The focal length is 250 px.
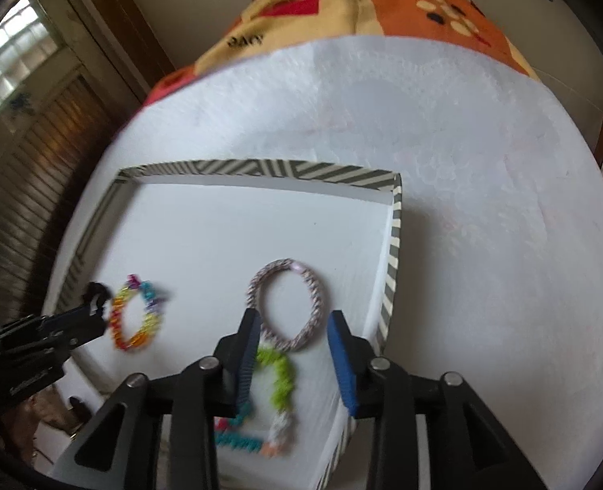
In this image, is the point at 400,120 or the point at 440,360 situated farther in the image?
the point at 400,120

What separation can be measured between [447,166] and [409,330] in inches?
5.74

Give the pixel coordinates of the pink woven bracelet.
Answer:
[287,303]

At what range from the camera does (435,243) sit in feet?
0.538

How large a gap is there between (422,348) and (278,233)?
13.6 centimetres

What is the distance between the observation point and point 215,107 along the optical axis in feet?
0.818

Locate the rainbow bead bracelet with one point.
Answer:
[138,317]

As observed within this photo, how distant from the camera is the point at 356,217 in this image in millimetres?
186

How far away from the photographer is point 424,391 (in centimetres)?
6.2

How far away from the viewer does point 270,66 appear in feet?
0.763

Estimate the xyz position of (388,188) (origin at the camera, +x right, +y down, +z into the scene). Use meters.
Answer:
(0.063, -0.041, 0.168)

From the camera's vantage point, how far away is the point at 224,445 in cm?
12.5

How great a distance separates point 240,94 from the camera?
241 millimetres

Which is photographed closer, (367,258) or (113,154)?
(367,258)

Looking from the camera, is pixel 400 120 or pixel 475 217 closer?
pixel 475 217

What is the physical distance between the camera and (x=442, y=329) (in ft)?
0.449

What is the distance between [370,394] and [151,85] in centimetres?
77.7

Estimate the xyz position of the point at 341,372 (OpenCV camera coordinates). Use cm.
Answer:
(1.5, 4.6, 8.0)

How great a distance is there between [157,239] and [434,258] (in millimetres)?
250
